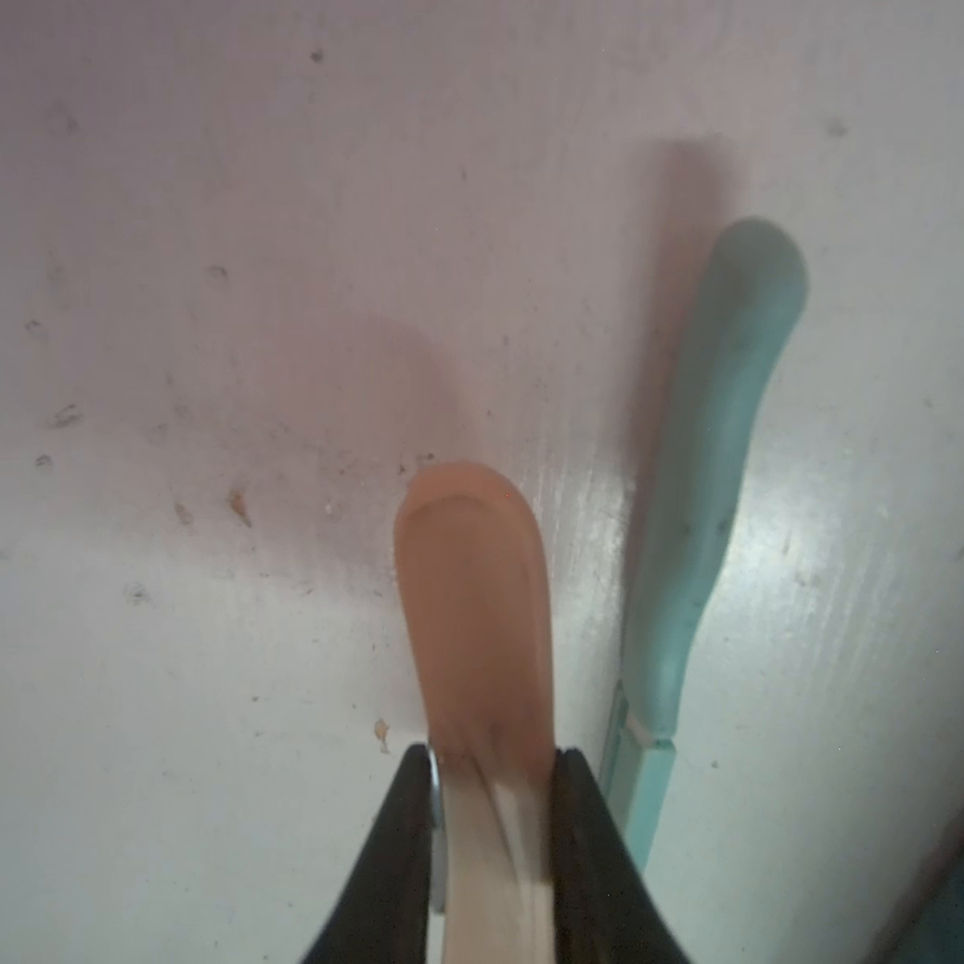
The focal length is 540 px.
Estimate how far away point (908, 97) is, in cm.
7.3
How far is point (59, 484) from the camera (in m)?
0.108
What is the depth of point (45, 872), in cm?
16.4
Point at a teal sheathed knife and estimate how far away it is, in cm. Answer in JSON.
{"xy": [753, 286], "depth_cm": 7.8}
